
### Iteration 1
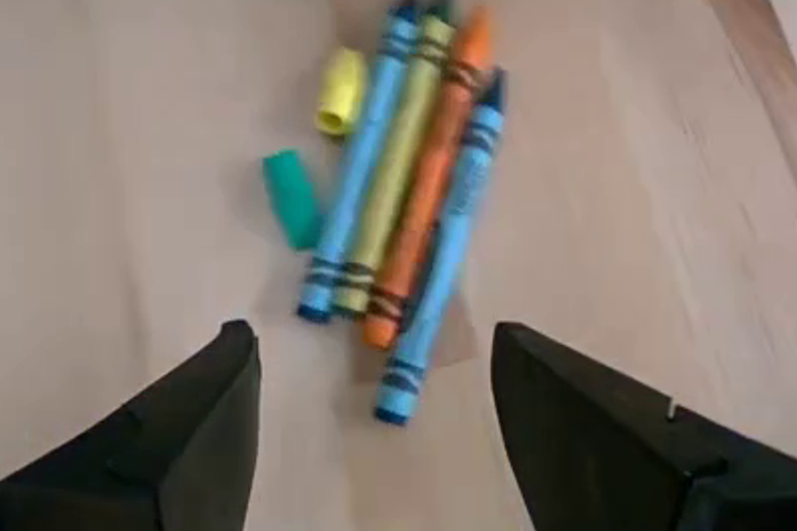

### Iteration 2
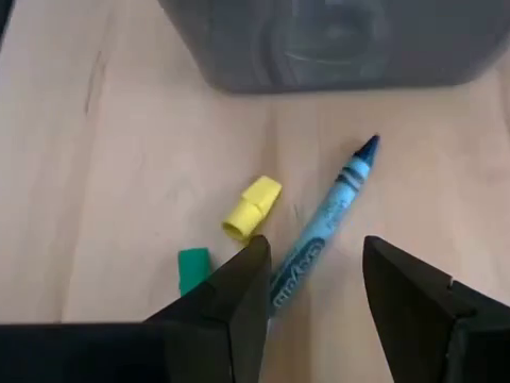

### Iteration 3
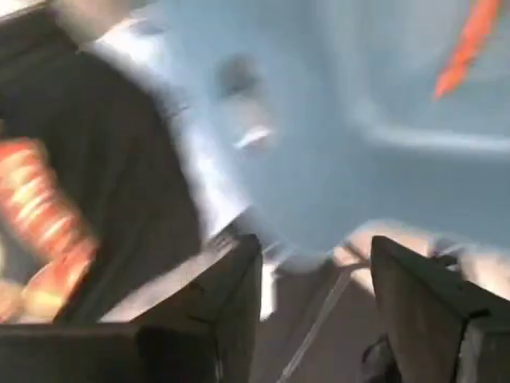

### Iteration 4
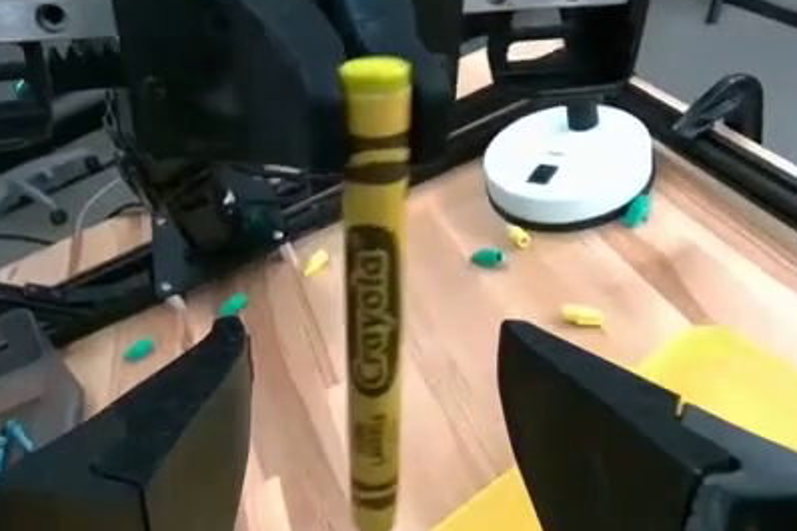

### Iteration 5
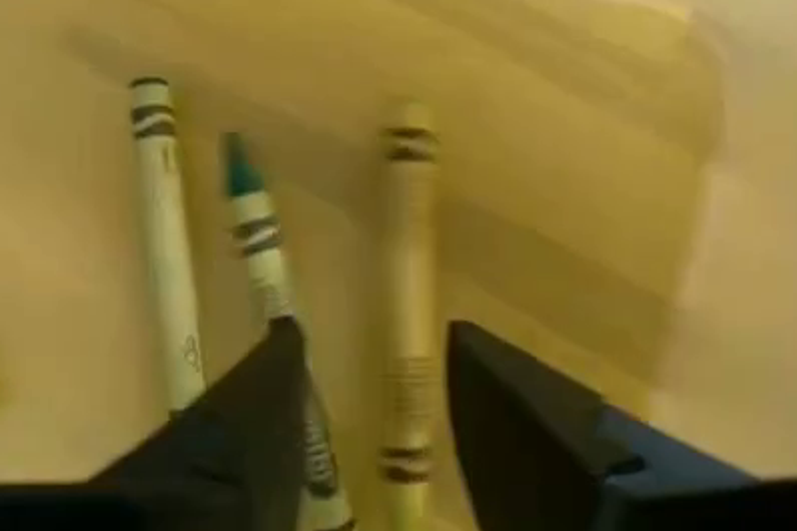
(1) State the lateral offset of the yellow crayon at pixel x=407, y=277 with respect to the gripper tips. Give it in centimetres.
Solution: Compared with the fingertips, the yellow crayon at pixel x=407, y=277 sits off to the side by 0.6 centimeters right.
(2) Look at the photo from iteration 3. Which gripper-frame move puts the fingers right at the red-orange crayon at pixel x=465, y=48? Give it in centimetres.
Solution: To land the fingertips on the red-orange crayon at pixel x=465, y=48, translate the gripper 8.8 centimeters right, 6.3 centimeters up and 11.3 centimeters forward.
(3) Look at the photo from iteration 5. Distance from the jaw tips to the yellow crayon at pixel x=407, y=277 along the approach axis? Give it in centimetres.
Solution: For the fingertips to be even with the yellow crayon at pixel x=407, y=277, the arm must advance 2.6 centimeters.
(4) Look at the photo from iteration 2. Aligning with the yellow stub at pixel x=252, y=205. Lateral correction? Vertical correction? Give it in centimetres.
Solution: Before approaching the yellow stub at pixel x=252, y=205, the arm must first move 2.3 centimeters left and 1.1 centimeters up.
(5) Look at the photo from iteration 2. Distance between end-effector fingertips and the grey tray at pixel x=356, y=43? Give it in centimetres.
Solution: The grey tray at pixel x=356, y=43 lies roughly 6.7 centimeters from the fingertips.
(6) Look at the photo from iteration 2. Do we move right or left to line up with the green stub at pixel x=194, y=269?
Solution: The side of the gripper that the green stub at pixel x=194, y=269 is on is the left.
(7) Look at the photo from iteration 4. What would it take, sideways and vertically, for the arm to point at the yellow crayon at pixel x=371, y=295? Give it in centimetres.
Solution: Depth aside, aligning with the yellow crayon at pixel x=371, y=295 needs a move of 0.4 centimeters left and 1.5 centimeters up.
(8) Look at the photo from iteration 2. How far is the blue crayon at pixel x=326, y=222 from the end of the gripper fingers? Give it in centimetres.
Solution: Measured from the fingertips, the blue crayon at pixel x=326, y=222 is 1.0 centimeters away.
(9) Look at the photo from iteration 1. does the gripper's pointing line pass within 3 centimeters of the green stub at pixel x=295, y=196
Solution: yes
